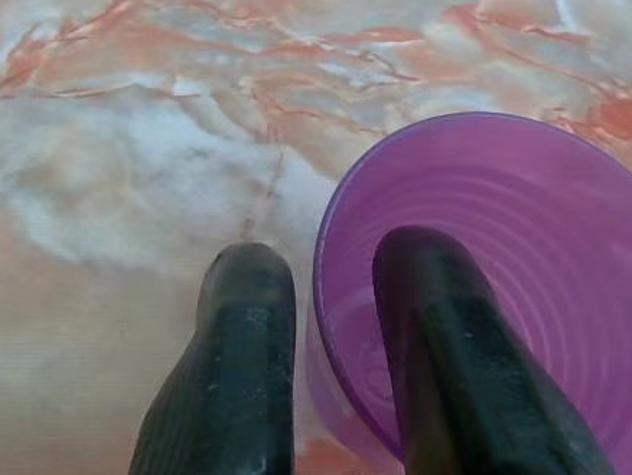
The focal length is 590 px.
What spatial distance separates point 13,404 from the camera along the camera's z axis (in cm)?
16.3

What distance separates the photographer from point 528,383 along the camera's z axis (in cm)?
6.5

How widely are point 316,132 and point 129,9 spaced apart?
9.9 cm

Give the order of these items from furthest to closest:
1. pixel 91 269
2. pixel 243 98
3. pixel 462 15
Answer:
1. pixel 462 15
2. pixel 243 98
3. pixel 91 269

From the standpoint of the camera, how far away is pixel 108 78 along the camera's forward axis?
223 mm

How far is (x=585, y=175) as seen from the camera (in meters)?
0.126

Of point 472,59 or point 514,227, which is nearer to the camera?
point 514,227

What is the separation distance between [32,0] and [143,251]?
0.428 ft

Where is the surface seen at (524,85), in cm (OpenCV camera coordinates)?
(8.9, -6.5, 25.1)

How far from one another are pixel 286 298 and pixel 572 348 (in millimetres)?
84

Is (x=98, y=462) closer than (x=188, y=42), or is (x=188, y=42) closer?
(x=98, y=462)

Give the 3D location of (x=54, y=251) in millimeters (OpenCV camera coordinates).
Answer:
(-86, 5, 186)

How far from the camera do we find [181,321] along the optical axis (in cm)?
18.1

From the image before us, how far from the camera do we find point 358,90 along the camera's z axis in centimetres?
23.6

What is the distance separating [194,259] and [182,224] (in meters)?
0.014

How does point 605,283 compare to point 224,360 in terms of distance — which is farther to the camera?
point 605,283

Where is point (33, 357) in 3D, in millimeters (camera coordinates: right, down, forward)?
(-84, 36, 169)

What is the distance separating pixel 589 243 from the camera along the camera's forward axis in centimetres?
13.2

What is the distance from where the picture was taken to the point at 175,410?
2.42 inches

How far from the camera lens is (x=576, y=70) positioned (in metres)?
0.260

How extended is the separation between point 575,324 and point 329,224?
68 millimetres

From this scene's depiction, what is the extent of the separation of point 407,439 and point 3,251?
0.513ft

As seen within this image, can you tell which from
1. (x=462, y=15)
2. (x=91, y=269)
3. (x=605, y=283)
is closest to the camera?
(x=605, y=283)
